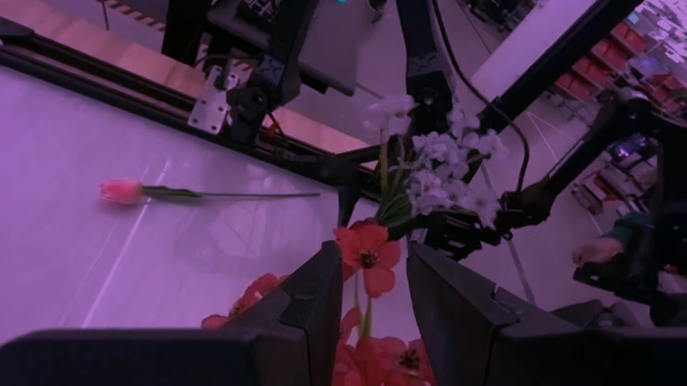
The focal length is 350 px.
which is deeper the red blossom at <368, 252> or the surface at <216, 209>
The surface at <216, 209>.
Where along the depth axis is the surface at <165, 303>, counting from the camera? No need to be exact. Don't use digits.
Sixteen inches.
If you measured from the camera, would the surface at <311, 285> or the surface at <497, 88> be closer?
The surface at <311, 285>.
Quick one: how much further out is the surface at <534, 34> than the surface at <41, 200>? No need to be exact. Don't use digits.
One hundred twenty-eight inches.
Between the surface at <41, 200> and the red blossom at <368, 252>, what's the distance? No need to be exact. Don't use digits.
Seventeen inches.
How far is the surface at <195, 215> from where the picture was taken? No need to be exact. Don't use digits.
Nineteen inches.
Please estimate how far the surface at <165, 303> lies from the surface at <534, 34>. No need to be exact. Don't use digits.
One hundred seventy-one inches.
